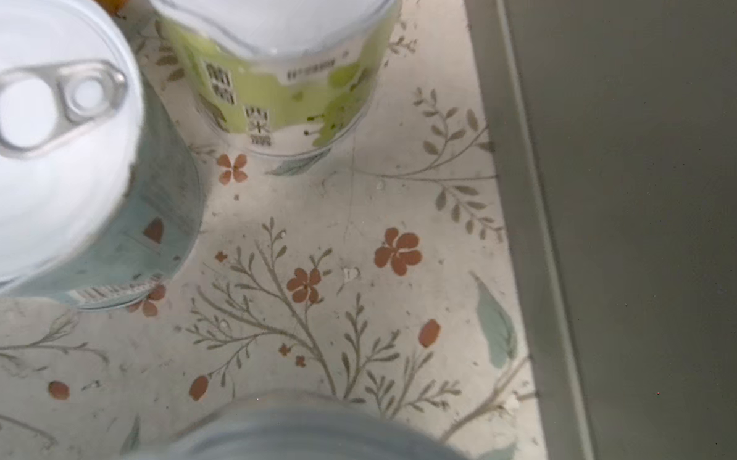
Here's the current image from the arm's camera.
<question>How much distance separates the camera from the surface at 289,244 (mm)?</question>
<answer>It's about 150 mm away.</answer>
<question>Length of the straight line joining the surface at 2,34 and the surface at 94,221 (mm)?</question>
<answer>approx 51 mm</answer>
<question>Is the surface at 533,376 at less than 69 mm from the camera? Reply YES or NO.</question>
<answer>NO</answer>
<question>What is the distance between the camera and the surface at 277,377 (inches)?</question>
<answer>The surface at 277,377 sits about 5.5 in away.</answer>
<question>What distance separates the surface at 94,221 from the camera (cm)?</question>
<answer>Approximately 8.3 cm.</answer>
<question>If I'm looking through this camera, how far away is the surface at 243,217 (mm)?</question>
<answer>Close to 150 mm.</answer>
